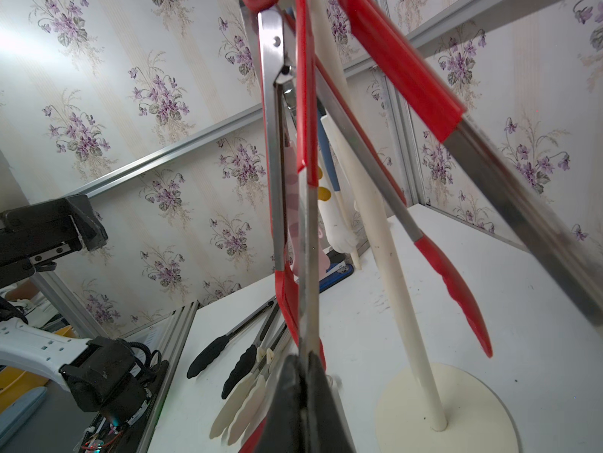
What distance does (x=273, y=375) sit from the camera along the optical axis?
431 millimetres

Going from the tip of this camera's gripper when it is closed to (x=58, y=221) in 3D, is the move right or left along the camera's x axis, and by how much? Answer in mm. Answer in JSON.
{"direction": "left", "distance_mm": 284}

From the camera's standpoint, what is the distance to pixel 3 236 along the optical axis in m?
0.258

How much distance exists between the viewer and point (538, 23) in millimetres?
343

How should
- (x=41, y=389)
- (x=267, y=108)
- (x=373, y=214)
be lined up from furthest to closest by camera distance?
(x=41, y=389) > (x=373, y=214) > (x=267, y=108)

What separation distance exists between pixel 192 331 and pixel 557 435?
2.158 ft

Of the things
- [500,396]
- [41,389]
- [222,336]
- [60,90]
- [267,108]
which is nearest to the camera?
[267,108]

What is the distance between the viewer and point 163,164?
2.146 ft

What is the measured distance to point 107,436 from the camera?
44.4 centimetres

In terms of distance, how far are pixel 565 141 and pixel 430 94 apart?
1.389 feet

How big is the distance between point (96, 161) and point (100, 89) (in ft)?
0.510

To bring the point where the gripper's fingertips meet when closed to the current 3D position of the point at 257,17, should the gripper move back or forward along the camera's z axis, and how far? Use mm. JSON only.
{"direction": "forward", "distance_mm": 42}

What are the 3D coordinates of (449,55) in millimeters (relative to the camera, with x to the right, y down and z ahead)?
(287, -310, 491)

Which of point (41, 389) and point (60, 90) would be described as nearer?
point (60, 90)

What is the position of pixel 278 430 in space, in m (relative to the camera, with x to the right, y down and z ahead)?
(-0.006, 0.047, 0.063)

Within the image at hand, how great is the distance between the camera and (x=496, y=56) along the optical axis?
1.344ft

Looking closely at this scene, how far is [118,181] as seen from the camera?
0.615m

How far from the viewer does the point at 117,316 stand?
29.81 inches

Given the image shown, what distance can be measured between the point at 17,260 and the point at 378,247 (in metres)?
0.367

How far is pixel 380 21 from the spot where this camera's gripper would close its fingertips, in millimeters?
139

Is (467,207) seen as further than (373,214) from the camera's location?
Yes

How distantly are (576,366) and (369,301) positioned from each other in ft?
0.889

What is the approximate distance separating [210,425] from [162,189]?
52.0cm

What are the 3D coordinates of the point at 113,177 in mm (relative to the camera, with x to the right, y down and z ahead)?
(-455, -111, 613)

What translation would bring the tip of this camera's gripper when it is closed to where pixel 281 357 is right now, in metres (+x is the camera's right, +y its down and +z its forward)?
(-0.036, 0.167, 0.358)

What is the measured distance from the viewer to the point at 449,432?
0.275 meters

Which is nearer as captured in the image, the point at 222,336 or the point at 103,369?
the point at 103,369
